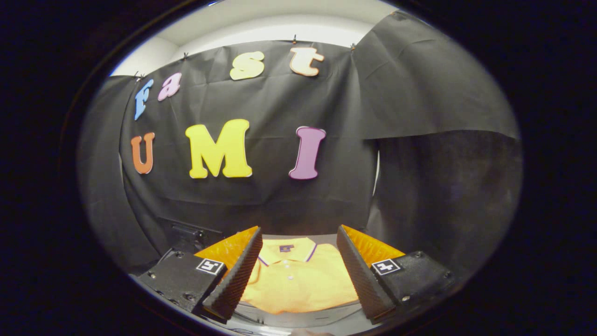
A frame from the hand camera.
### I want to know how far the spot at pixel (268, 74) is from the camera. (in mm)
About 608 mm

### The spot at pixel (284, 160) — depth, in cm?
About 70.9 cm

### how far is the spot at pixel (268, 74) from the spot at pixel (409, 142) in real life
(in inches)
About 29.4 in

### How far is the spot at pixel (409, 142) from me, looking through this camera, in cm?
About 45.8 cm

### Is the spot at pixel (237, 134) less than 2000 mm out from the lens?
Yes

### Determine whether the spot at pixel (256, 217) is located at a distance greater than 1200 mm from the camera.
No

